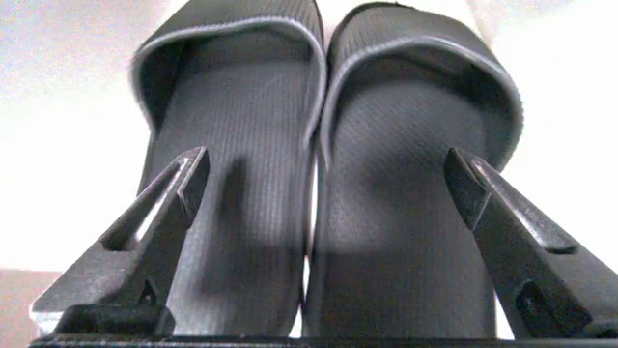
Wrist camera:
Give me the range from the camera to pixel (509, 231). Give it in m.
0.085 metres, roughly.
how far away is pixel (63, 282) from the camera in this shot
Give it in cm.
About 6.7 centimetres from the camera.
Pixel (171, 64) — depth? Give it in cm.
Close to 16.2 centimetres.
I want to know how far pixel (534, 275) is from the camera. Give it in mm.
Maybe 77 millimetres.
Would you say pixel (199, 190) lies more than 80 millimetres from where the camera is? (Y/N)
Y.
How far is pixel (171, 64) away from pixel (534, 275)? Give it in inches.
6.8 inches or so.
